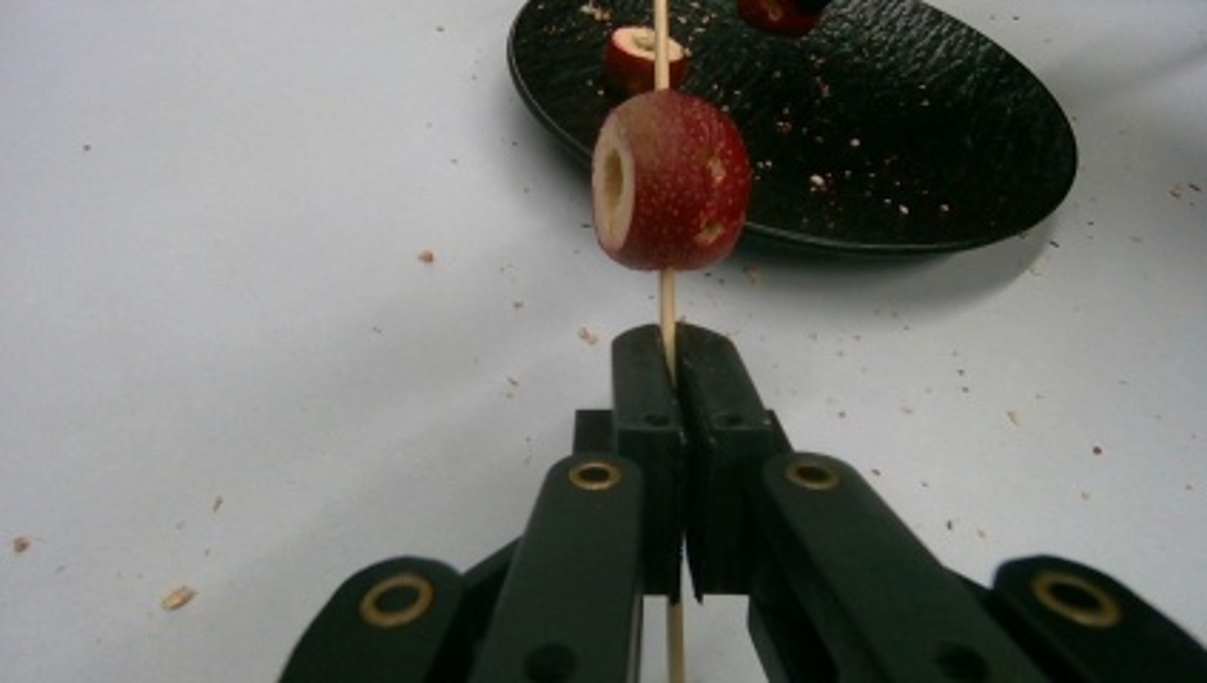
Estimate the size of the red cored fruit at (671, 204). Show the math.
Real size ≈ 2.4 cm
Edge pixels: (671, 92), (671, 268)
Size in the image = 268 - 92 = 176 px
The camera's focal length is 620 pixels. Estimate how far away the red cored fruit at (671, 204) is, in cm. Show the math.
Depth = focal length × real size / size in the image = 620 × 2.4 / 176 = 8.5 cm
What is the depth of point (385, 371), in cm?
15.6
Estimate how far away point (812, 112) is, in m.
0.24
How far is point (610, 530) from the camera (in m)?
0.06
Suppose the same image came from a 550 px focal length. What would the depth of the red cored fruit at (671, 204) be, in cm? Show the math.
Depth = focal length × real size / size in the image = 550 × 2.4 / 176 = 7.5 cm
